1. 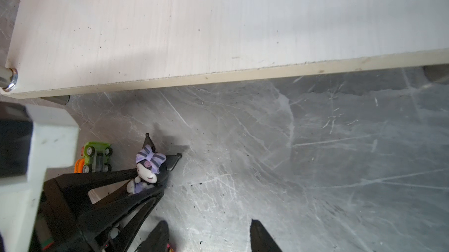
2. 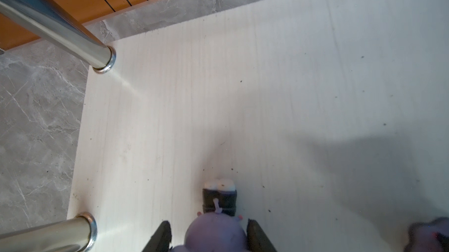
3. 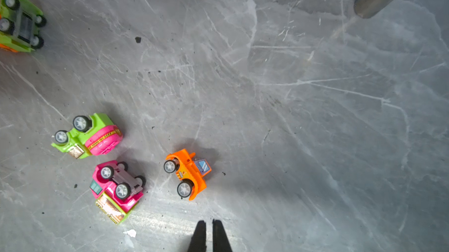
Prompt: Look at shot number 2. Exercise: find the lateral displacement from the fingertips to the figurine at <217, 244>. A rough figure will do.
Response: right by 5 millimetres

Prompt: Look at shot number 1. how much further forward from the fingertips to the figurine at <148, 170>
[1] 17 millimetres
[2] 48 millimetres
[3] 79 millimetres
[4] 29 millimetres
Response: 3

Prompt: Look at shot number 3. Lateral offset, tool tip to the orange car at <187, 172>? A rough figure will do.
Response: left by 17 millimetres

